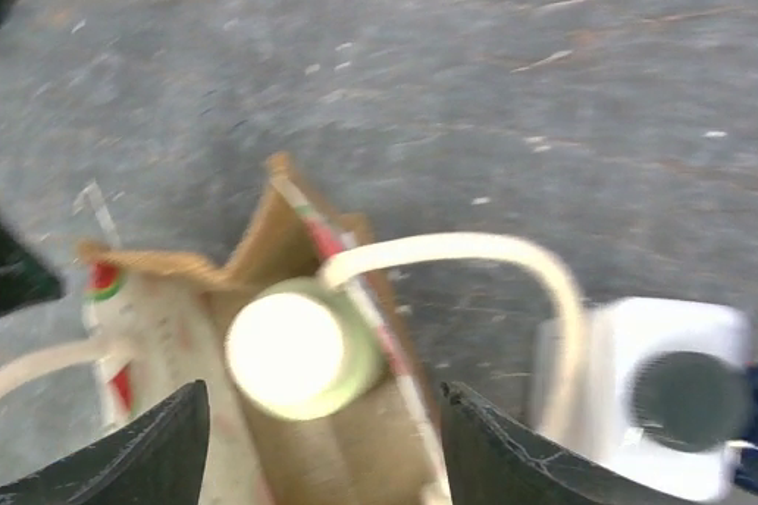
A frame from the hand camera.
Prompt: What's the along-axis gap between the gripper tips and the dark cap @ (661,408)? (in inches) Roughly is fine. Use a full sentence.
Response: Projected onto the approach axis, the distance from the fingertips to the dark cap @ (661,408) comes to 1 in.

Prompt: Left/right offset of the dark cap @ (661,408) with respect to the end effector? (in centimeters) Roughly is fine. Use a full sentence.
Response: The side offset from the fingertips to the dark cap @ (661,408) works out to 12 cm right.

